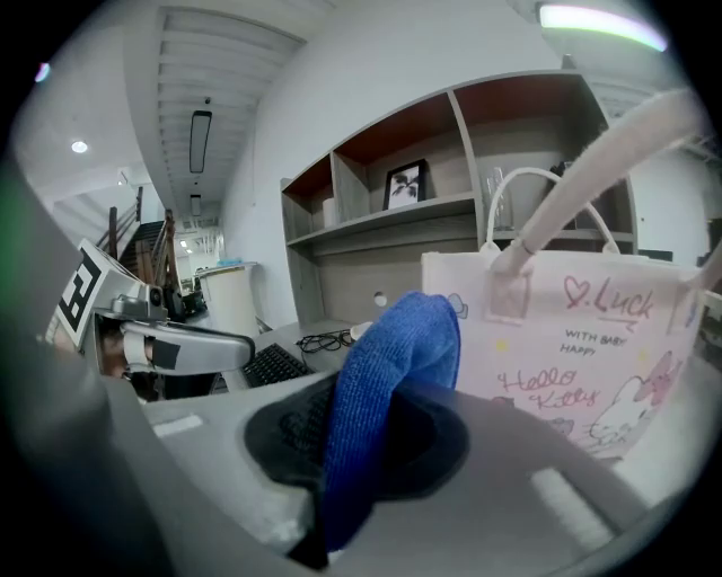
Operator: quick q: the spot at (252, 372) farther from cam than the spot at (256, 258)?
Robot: No.
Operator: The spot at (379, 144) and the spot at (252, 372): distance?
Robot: Roughly 65.9 cm in a straight line.
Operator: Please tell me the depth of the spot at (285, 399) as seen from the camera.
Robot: Depth: 6.0 cm.
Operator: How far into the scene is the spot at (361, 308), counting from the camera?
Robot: 61.5 cm, roughly.
